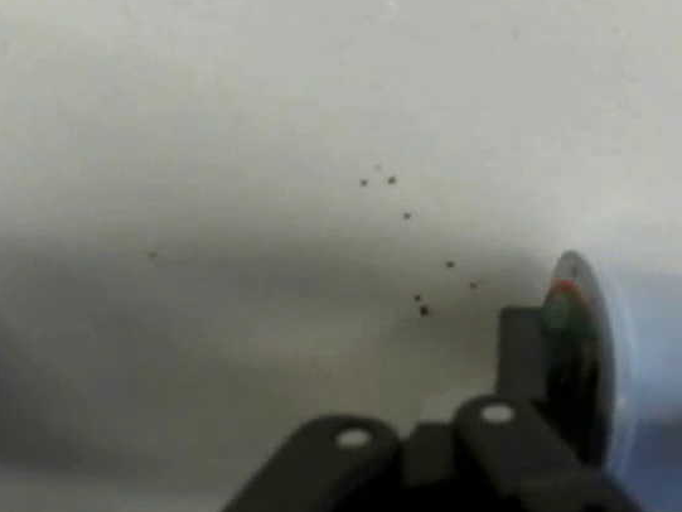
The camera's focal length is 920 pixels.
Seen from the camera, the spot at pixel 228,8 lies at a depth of 16 centimetres.
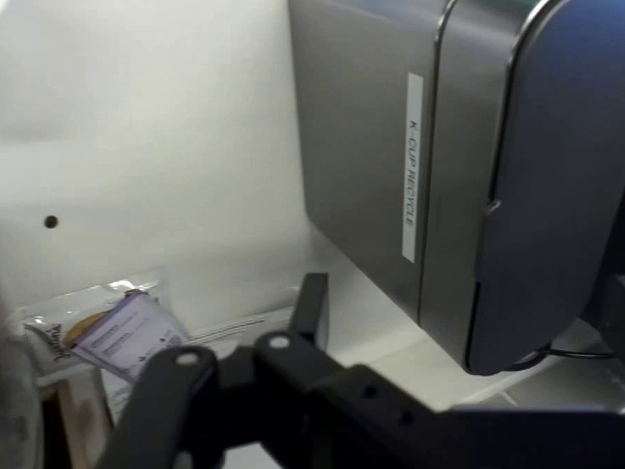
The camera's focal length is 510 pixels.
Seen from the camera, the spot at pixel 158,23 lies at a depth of 34 centimetres.
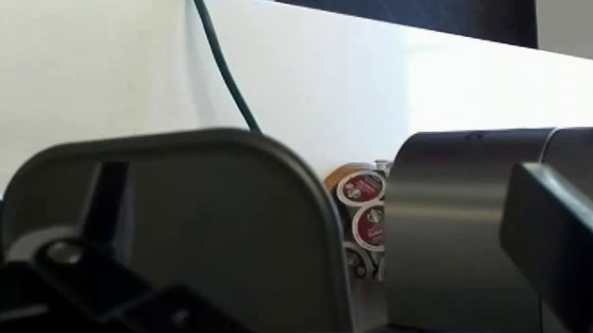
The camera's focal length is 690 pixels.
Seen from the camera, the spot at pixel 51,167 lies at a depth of 21 centimetres.
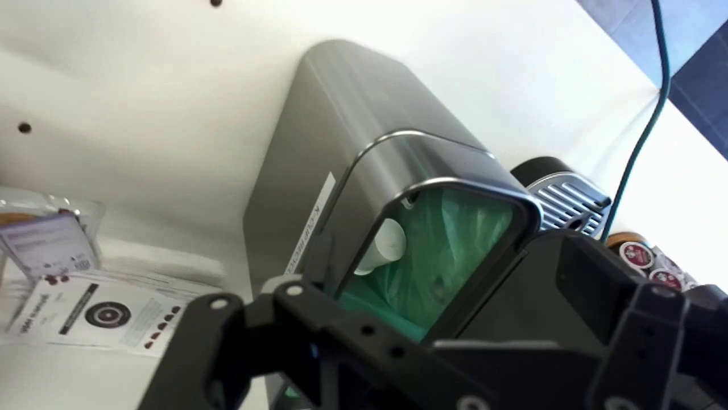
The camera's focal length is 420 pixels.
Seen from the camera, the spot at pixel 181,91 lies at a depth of 35 centimetres.
